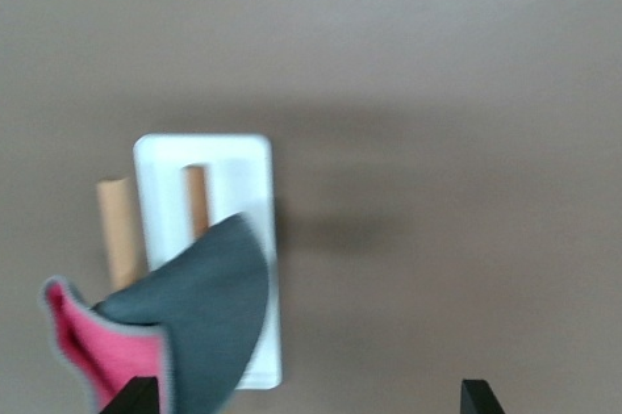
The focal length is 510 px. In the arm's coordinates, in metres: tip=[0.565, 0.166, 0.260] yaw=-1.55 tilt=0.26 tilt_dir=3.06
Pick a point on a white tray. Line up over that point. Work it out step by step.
White tray: pixel (237, 158)
Where the gripper would land: (339, 161)
Offset right in the picture ≈ -0.081 m
Offset up in the picture ≈ 0.006 m
Picture right, in the arm's axes = (cos(yaw), sin(yaw)) = (cos(-1.55), sin(-1.55)) = (0.021, -1.000)
Picture up, in the arm's axes = (-sin(yaw), cos(yaw)) = (1.000, 0.021)
Move = offset right * picture right + offset up * picture up = -0.081 * (0.021, -1.000) + 0.006 * (1.000, 0.021) = (0.004, 0.081) m
New position = tip + move = (0.565, 0.166) + (0.004, 0.081) = (0.569, 0.247) m
Distance to move = sqrt(0.004^2 + 0.081^2) = 0.081 m
Lined up before the move (within 0.02 m)? 0.081 >= 0.02, so no
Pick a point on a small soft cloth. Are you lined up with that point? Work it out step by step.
Small soft cloth: pixel (184, 327)
Where the gripper would land: (339, 161)
Offset right in the picture ≈ -0.094 m
Offset up in the picture ≈ -0.071 m
Picture right, in the arm's axes = (cos(yaw), sin(yaw)) = (cos(-1.55), sin(-1.55)) = (0.021, -1.000)
Picture up, in the arm's axes = (-sin(yaw), cos(yaw)) = (1.000, 0.021)
Move = offset right * picture right + offset up * picture up = -0.094 * (0.021, -1.000) + (-0.071) * (1.000, 0.021) = (-0.073, 0.093) m
New position = tip + move = (0.565, 0.166) + (-0.073, 0.093) = (0.492, 0.259) m
Distance to move = sqrt((-0.073)^2 + 0.093^2) = 0.118 m
Lined up (within 0.02 m)? 0.118 >= 0.02, so no
